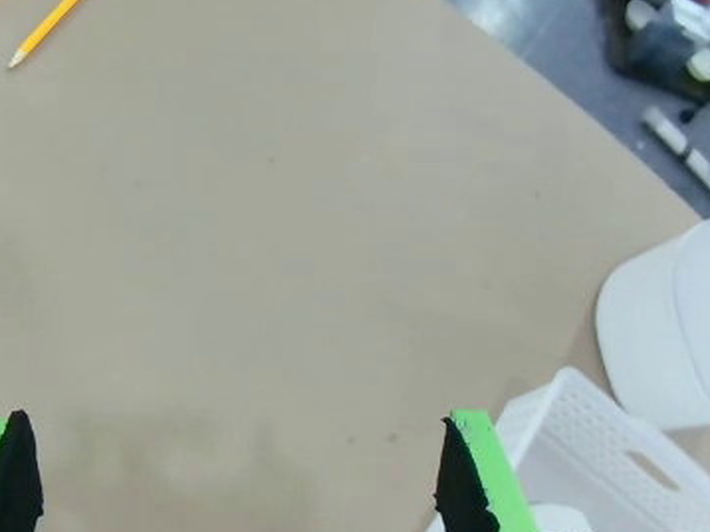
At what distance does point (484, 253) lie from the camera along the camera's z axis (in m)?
0.497

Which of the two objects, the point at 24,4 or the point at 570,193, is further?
the point at 570,193

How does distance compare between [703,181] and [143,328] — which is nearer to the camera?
[143,328]

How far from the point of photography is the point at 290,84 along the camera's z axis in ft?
1.594

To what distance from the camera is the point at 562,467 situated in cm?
47.3

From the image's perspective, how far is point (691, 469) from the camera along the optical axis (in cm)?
42.2

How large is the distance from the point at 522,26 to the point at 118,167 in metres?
1.548

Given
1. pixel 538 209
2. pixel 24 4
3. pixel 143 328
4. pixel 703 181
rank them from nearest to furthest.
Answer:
pixel 143 328
pixel 24 4
pixel 538 209
pixel 703 181

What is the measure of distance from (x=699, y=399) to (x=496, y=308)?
0.152 meters

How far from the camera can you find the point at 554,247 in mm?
515

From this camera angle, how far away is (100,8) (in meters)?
0.459

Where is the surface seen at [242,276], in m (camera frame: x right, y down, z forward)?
(-0.069, 0.007, 0.441)

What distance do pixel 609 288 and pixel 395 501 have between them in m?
0.213

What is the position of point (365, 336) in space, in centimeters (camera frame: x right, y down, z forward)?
(0.7, 4.4, 45.5)

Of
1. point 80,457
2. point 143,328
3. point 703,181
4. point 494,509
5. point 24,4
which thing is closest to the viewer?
point 494,509

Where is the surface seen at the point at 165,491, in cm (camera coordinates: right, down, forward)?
(-10.7, 13.2, 39.4)

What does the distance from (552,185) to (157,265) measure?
29.5cm

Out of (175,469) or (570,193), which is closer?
(175,469)

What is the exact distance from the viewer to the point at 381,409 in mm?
446

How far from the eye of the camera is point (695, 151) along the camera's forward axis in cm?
176.4

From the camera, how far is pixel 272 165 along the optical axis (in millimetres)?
466

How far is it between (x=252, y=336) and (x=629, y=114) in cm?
162.9

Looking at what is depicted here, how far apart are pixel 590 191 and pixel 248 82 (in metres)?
0.272
